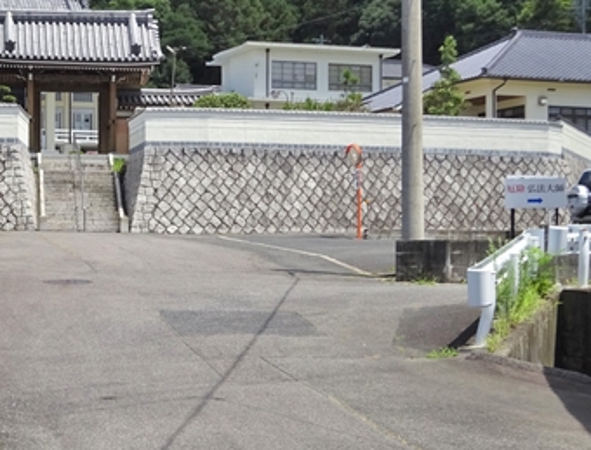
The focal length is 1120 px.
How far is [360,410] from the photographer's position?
7816mm

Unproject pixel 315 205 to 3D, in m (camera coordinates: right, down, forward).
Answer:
(0.45, -0.44, 26.68)

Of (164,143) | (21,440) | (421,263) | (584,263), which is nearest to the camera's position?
(21,440)

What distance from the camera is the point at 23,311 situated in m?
11.0

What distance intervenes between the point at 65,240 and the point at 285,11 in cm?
3962

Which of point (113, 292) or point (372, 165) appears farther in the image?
point (372, 165)

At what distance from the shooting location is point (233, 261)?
55.5ft

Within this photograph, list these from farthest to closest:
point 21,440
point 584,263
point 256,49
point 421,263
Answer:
1. point 256,49
2. point 421,263
3. point 584,263
4. point 21,440

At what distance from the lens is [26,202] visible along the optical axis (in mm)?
24714

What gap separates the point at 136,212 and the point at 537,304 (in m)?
15.0

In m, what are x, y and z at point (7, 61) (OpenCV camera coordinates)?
(-7.33, -4.19, 28.27)

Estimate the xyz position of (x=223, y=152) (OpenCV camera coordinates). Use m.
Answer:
(-1.68, -1.69, 26.17)

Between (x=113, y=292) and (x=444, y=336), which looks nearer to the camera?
(x=444, y=336)

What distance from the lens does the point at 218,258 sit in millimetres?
17386

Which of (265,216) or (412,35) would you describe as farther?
(265,216)

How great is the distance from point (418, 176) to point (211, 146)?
11113mm

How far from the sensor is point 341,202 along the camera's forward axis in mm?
26868

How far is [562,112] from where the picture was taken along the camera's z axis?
34.3m

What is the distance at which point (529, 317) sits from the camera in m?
10.8

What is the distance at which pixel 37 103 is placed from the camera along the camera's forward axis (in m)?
29.9

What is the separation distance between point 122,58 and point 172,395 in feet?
71.9

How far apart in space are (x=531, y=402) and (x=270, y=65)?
3687 cm

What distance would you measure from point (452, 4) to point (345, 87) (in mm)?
9708
